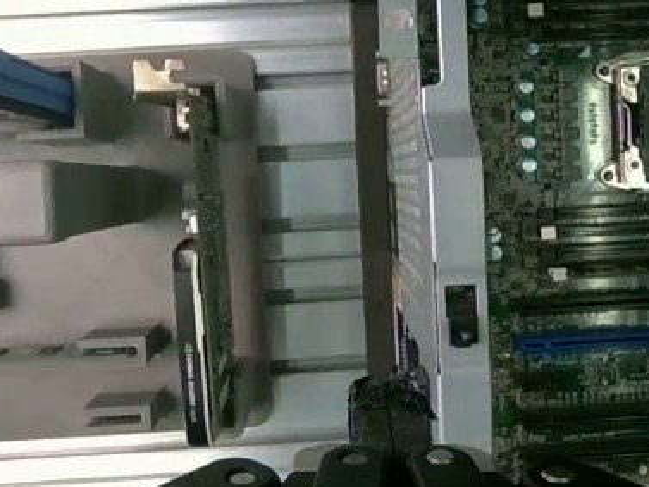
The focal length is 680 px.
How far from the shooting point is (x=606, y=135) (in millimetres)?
351

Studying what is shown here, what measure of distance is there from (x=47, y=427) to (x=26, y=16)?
0.226m

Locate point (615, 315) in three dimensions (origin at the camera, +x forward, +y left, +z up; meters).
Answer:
(0.360, -0.157, -0.039)

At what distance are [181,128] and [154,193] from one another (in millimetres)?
89

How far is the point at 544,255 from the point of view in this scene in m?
0.346

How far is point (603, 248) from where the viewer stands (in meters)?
0.356

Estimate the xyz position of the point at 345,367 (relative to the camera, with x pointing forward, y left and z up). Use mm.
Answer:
(387, -12, -69)

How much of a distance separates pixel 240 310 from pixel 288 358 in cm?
3.9

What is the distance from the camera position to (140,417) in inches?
14.23

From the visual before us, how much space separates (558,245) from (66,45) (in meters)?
0.288

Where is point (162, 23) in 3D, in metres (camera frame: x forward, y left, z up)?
(0.370, 0.089, 0.121)

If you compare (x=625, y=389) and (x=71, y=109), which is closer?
(x=71, y=109)

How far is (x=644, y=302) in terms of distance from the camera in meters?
0.358

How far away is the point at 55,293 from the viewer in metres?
0.379

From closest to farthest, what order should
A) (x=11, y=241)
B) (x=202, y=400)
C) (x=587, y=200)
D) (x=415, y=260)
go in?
1. (x=11, y=241)
2. (x=415, y=260)
3. (x=202, y=400)
4. (x=587, y=200)

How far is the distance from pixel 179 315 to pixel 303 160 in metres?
0.118

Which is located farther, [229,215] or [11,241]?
[229,215]

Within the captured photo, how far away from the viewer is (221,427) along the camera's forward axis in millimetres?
321

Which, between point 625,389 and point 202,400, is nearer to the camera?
point 202,400

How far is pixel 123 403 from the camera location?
0.364 metres

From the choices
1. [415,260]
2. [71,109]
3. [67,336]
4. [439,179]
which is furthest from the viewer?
[67,336]

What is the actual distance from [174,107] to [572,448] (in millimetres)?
274

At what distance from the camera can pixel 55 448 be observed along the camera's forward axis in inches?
15.52
